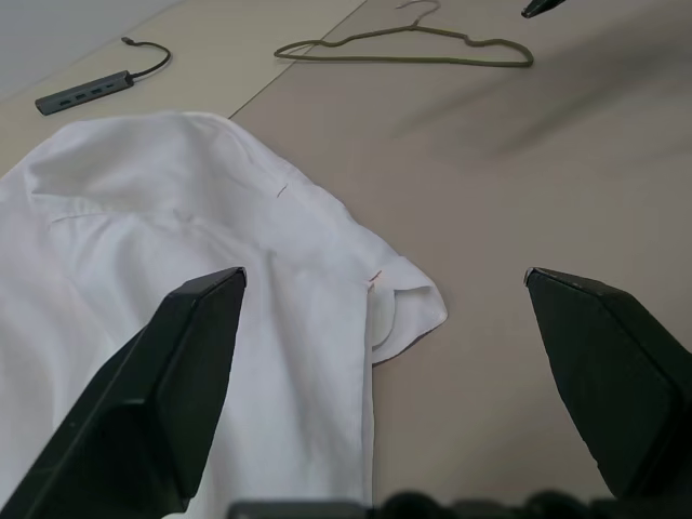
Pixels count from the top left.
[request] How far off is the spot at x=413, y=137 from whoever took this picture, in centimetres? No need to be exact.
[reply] 34 cm
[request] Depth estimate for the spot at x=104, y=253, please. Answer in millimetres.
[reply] 231 mm
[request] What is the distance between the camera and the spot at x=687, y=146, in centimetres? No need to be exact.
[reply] 27 cm
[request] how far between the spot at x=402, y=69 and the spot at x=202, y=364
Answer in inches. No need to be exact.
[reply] 16 in
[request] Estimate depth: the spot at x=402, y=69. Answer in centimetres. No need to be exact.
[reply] 42 cm
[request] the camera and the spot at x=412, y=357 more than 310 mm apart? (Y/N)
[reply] N
